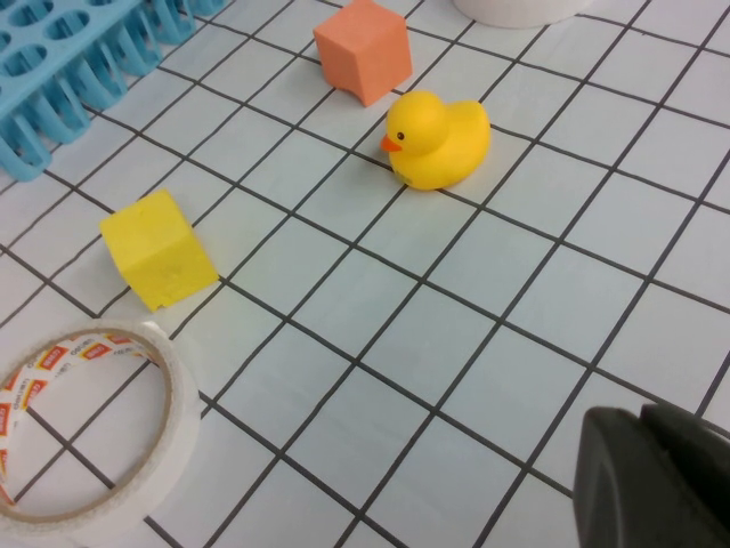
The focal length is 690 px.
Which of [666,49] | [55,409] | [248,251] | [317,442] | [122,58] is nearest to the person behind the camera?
[317,442]

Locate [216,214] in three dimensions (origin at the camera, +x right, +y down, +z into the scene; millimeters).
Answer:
(-78, -34, 356)

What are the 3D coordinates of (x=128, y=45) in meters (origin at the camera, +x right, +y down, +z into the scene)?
(-0.142, -0.140, 0.416)

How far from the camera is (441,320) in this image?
293mm

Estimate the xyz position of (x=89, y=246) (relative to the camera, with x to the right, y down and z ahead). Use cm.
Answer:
(-14.2, -1.8, 35.7)

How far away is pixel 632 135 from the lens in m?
0.338

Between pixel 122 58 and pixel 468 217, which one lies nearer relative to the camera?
pixel 468 217

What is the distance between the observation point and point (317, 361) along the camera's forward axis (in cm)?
29.1

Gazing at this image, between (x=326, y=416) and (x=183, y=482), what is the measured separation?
60 mm

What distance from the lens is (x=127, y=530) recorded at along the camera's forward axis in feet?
0.855

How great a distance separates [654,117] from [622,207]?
0.201ft

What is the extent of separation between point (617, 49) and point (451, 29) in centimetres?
9.6

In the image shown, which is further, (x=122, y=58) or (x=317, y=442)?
(x=122, y=58)

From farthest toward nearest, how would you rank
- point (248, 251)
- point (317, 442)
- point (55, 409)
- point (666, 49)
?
point (666, 49) → point (248, 251) → point (55, 409) → point (317, 442)

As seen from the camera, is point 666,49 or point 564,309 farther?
point 666,49

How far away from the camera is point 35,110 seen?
1.250 feet

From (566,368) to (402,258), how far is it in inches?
3.49

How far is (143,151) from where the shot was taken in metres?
0.395

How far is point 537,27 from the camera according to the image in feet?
1.312

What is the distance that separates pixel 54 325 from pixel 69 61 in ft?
0.489

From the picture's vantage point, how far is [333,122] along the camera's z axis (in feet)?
1.254

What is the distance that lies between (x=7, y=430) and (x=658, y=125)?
0.326m

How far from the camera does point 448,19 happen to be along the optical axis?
0.419m
